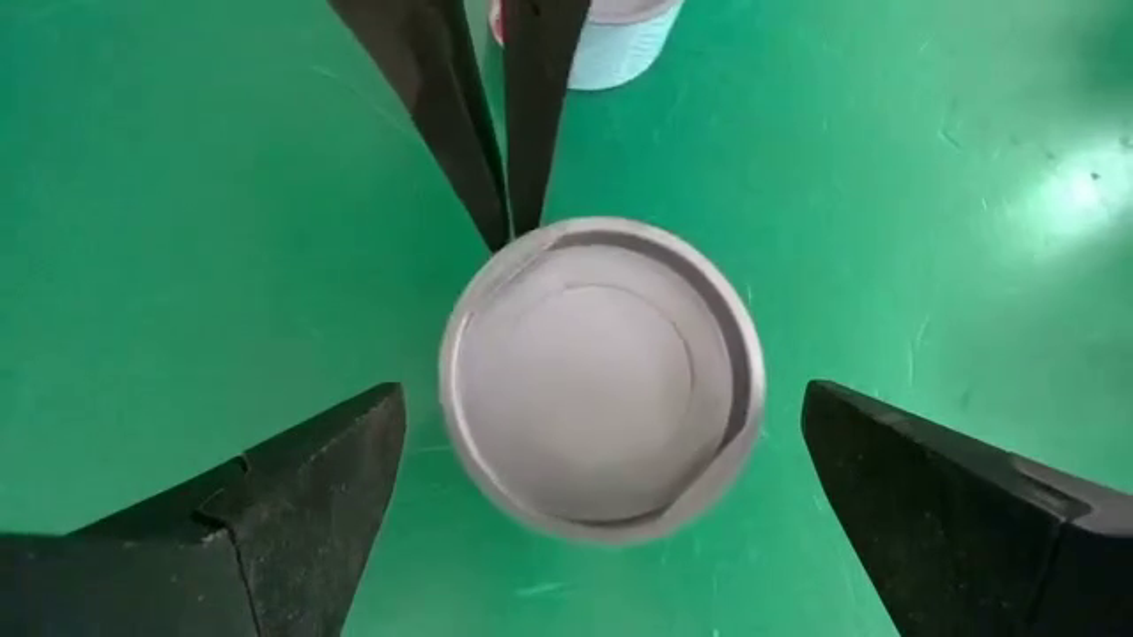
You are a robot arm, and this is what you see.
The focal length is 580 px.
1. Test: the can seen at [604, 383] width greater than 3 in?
No.
